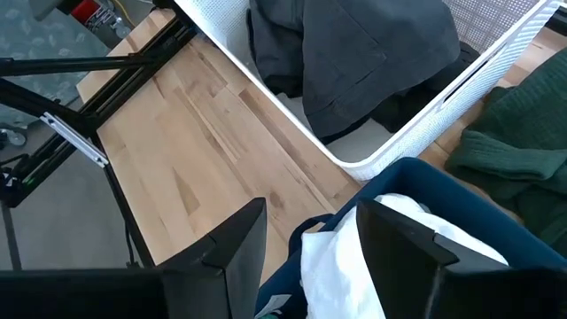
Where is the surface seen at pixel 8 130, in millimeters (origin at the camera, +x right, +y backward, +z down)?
(-2368, -2411, -252)

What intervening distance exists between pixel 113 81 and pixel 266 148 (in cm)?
45.7

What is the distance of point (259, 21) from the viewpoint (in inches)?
16.43

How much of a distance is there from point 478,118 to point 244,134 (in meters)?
0.38

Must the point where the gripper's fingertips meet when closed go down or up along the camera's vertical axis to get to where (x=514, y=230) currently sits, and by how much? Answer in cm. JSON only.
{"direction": "down", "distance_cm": 4.2}

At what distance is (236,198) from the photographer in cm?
51.2

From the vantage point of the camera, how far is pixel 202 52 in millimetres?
652

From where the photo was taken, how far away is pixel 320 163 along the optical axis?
47.8 cm

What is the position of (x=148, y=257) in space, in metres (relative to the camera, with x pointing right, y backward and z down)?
(-0.262, -0.537, 0.182)

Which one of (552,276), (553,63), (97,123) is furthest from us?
(97,123)

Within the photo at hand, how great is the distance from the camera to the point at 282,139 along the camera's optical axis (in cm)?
51.5

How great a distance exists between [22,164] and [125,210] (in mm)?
374

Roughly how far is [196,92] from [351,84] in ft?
1.33

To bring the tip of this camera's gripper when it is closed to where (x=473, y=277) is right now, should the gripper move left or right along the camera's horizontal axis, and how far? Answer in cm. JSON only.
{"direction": "right", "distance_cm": 2.3}

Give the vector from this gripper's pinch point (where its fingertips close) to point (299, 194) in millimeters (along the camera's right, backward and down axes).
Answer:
(8, -365, 37)

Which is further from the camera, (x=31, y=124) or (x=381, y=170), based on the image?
(x=31, y=124)

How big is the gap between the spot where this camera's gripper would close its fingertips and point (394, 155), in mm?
203

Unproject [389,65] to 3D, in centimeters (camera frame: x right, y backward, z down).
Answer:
(10.2, -28.8, -9.6)

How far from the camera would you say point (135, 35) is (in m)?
0.75

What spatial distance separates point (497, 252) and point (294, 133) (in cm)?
33.6

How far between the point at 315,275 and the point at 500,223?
0.17 meters

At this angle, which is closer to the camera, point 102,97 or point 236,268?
point 236,268

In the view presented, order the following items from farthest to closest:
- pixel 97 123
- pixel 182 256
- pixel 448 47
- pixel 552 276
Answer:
1. pixel 97 123
2. pixel 448 47
3. pixel 182 256
4. pixel 552 276

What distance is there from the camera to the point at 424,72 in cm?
27.7

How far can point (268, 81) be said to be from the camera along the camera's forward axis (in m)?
0.47

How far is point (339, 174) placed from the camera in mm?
461

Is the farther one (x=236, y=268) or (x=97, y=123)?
(x=97, y=123)
